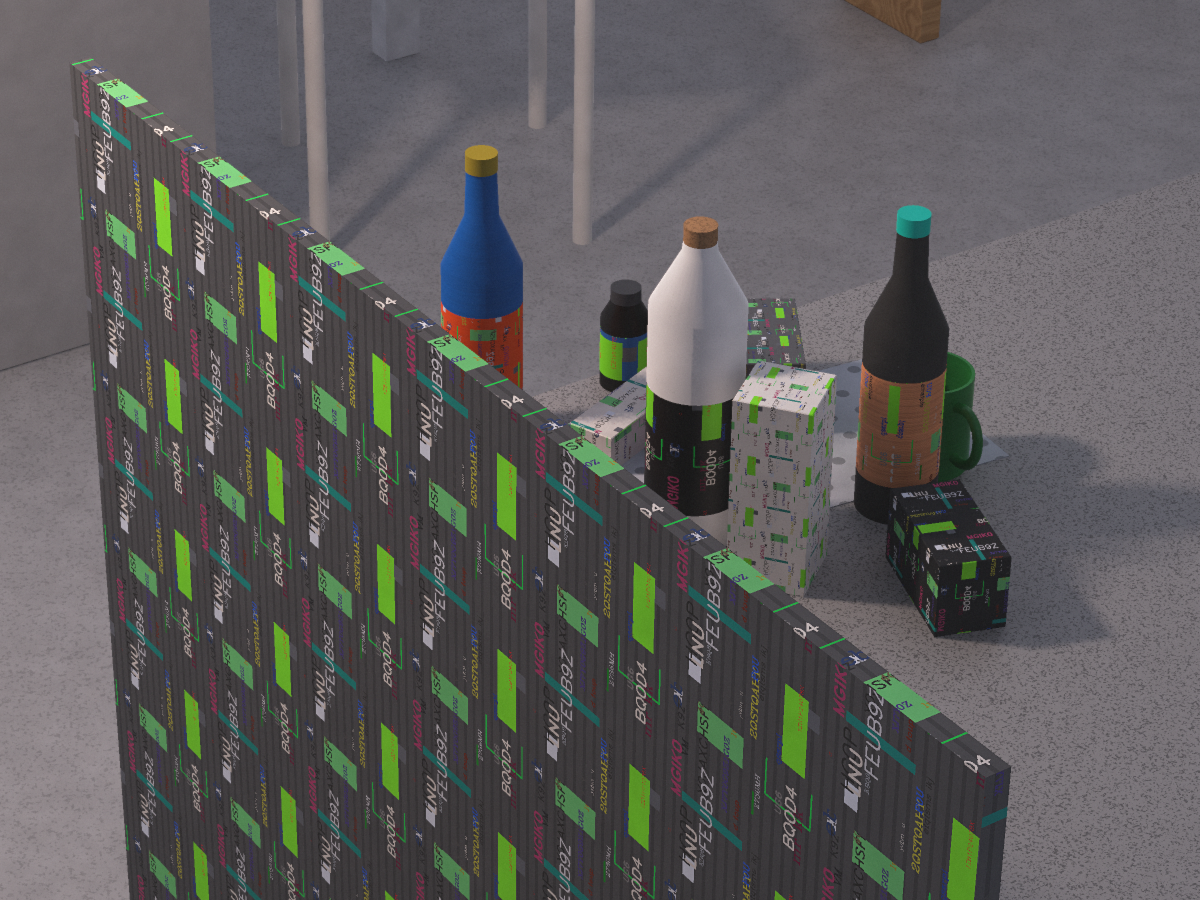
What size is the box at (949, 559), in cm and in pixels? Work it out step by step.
Physical span ≈ 15.1 cm
Endpoints: (905, 487), (992, 628)
Apparent span = √((992 − 905)² + (628 − 487)²) = 166 px
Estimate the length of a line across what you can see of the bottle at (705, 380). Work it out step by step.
Physical span ≈ 8.4 cm
Endpoints: (647, 378), (743, 382)
Apparent span = √((743 − 647)² + (382 − 378)²) = 96 px
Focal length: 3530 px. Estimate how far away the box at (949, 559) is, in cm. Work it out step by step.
Distance from the camera = focal length × physical span / apparent span = 3530 × 15.1 / 166 = 321.1 cm
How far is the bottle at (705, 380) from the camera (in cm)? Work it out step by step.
Distance from the camera = focal length × physical span / apparent span = 3530 × 8.4 / 96 = 308.9 cm
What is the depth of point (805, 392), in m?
3.06
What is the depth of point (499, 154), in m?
5.35
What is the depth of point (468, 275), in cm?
321.6
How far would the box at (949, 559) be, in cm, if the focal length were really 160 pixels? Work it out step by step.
Distance from the camera = focal length × physical span / apparent span = 160 × 15.1 / 166 = 14.6 cm
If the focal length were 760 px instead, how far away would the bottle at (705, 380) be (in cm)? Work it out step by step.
Distance from the camera = focal length × physical span / apparent span = 760 × 8.4 / 96 = 66.5 cm
